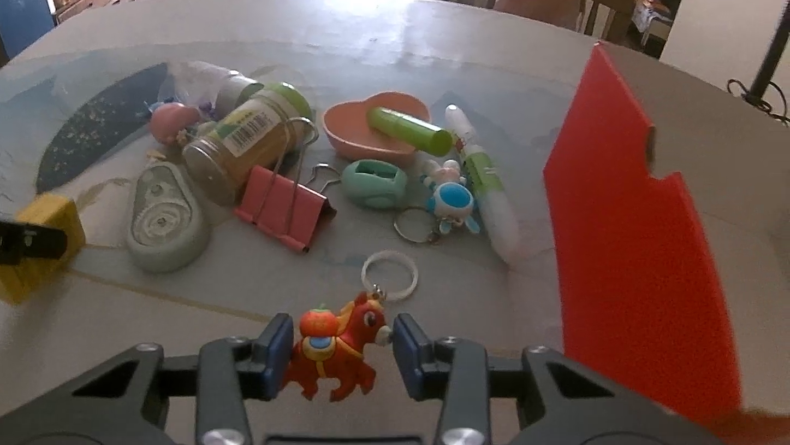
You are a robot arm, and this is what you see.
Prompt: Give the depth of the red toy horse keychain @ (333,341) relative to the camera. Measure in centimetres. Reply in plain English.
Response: Relative to the camera, the red toy horse keychain @ (333,341) sits at a depth of 13.0 cm.

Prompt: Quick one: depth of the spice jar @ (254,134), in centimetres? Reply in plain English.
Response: In camera coordinates, the spice jar @ (254,134) has a depth of 22.3 cm.

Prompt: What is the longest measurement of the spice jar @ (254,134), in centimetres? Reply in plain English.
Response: The actual length of the spice jar @ (254,134) is close to 8.4 cm.

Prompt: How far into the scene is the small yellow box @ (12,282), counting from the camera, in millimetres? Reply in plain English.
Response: The range from the camera to the small yellow box @ (12,282) is 157 mm.

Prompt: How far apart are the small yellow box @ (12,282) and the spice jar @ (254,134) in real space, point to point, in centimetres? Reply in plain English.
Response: From the small yellow box @ (12,282) to the spice jar @ (254,134) it is 16.1 cm.

